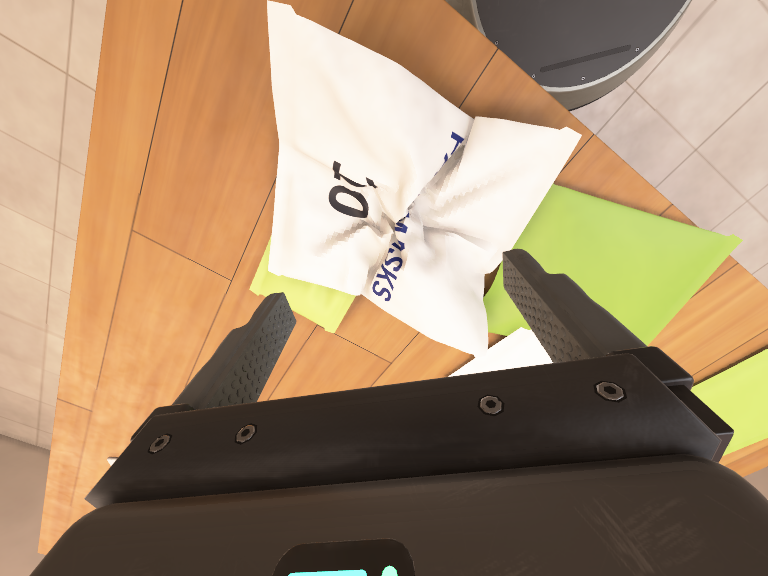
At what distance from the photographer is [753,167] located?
97.9 centimetres

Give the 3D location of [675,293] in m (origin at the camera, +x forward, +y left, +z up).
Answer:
(0.406, -0.399, -0.008)

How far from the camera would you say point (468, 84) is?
309 mm

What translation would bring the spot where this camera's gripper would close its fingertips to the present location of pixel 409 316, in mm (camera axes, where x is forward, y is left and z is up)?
(225, -29, -36)

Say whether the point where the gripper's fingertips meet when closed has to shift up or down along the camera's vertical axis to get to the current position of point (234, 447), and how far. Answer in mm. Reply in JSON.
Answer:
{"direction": "down", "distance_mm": 32}

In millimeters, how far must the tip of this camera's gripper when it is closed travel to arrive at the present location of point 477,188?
239

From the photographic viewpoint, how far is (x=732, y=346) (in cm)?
45.5

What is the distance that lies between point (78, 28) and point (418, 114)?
1268 mm

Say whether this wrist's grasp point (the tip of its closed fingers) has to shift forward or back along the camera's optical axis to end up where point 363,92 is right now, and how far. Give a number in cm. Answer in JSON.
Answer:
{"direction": "forward", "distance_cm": 9.4}

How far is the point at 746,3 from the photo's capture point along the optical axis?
79.2 cm

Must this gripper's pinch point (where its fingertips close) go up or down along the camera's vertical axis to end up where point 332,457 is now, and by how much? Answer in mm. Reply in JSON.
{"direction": "down", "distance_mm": 30}

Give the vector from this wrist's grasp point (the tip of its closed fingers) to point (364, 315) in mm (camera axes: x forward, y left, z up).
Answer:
(301, 34, -41)

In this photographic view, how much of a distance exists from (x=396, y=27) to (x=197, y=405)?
35.8cm

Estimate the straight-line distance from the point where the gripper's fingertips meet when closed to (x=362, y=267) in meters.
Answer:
0.24

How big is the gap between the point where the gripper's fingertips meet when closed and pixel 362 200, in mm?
231

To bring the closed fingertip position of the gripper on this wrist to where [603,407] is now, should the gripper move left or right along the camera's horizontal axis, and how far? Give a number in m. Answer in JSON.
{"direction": "right", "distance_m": 0.034}

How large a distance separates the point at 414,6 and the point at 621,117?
3.271 ft

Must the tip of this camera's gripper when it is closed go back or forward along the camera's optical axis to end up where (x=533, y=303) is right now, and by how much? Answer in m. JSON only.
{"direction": "back", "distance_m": 0.044}

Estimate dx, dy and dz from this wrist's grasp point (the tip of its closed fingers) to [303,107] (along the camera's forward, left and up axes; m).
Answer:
(0.121, 0.078, 0.167)

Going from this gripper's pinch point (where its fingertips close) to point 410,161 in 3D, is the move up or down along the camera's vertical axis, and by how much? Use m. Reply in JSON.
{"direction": "up", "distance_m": 0.121}
